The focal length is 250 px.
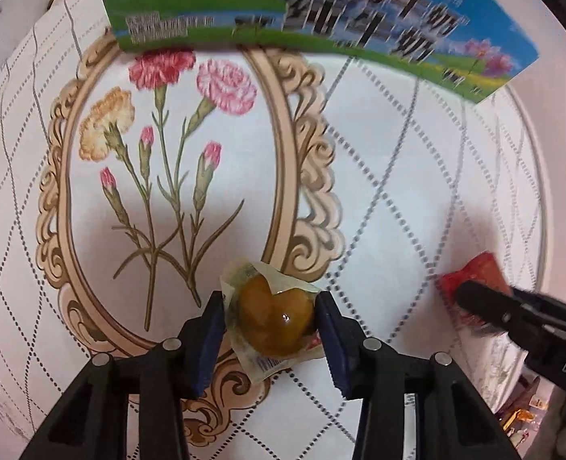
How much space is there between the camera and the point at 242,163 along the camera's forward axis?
14.8 centimetres

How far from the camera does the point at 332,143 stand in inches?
6.15

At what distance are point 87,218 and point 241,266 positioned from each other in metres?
0.112

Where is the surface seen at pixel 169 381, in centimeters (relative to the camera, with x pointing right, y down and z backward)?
(-3.3, 4.5, -5.7)

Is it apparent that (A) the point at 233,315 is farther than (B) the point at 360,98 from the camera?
No

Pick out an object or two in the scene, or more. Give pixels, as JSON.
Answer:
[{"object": "clear-wrapped amber sweet", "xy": [274, 319]}]

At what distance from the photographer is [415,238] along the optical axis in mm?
156

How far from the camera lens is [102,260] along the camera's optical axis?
4.96 inches

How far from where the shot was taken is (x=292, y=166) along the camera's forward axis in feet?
0.497

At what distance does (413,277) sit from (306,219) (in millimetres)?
86

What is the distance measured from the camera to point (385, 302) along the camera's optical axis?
0.486 feet

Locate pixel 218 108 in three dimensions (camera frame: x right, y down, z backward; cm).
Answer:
(-4.3, -8.2, -14.7)

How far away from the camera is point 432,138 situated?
16.5cm

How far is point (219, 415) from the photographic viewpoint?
0.125 metres

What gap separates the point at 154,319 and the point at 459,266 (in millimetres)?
222

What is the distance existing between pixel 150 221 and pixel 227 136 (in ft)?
0.237
